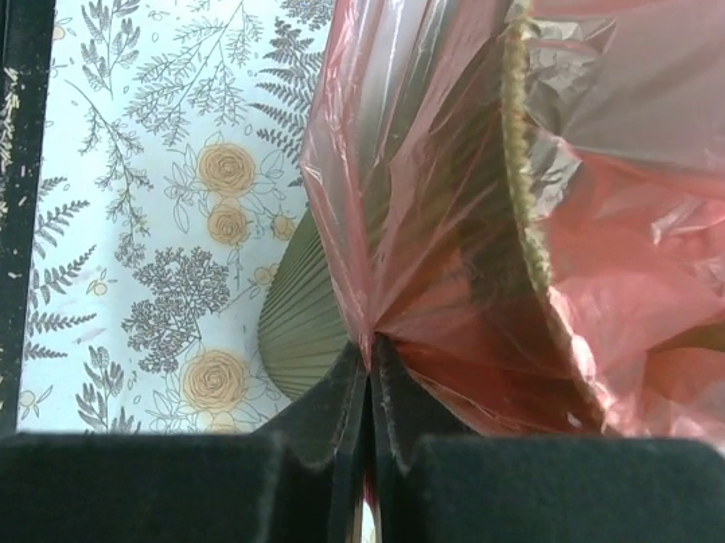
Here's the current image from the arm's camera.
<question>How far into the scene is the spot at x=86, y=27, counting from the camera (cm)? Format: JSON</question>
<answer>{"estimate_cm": 35.9}</answer>
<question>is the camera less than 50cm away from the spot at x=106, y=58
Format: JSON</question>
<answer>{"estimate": true}</answer>
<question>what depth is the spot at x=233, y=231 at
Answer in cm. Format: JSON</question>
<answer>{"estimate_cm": 36.9}</answer>
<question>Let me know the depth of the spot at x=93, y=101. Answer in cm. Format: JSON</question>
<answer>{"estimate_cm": 35.1}</answer>
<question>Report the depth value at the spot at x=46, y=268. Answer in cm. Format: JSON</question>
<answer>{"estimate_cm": 32.0}</answer>
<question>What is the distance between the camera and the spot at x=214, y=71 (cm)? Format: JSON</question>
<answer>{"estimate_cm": 38.8}</answer>
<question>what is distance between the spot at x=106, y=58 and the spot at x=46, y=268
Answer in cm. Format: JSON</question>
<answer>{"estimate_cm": 14.9}</answer>
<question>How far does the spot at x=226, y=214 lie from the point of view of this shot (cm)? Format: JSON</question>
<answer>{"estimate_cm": 36.9}</answer>
